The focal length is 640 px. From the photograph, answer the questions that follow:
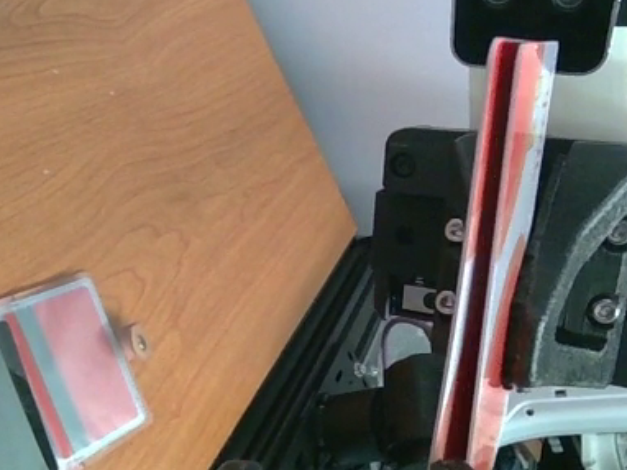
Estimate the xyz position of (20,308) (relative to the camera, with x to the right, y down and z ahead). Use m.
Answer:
(-0.159, 0.040, 0.352)

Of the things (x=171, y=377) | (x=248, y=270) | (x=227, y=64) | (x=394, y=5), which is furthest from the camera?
(x=394, y=5)

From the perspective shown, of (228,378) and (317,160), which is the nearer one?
(228,378)

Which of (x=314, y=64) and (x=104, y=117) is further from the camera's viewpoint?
(x=314, y=64)

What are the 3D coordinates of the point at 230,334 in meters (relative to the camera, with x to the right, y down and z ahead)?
(-0.066, 0.079, 0.512)

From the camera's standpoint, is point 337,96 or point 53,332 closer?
point 53,332

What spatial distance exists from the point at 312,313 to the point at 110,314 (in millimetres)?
262

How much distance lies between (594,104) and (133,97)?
384 mm

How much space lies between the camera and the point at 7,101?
1.295ft

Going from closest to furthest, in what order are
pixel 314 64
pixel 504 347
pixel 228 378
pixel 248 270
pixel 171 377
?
pixel 504 347
pixel 171 377
pixel 228 378
pixel 248 270
pixel 314 64

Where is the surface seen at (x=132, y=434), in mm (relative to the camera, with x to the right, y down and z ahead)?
(-111, 122, 389)

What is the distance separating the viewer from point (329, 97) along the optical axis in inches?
30.23

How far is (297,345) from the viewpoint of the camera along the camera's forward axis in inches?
23.22

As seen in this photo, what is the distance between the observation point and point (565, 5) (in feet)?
0.547

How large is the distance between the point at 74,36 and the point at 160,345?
8.82 inches

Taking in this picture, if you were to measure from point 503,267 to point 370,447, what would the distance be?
445mm

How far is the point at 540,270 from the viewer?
0.123m

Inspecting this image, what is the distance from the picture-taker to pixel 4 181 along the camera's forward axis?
377 mm

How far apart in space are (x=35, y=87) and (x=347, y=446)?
0.357 m

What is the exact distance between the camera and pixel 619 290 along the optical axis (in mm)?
167

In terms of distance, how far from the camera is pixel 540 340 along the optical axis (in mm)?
117

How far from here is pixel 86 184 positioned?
1.406ft
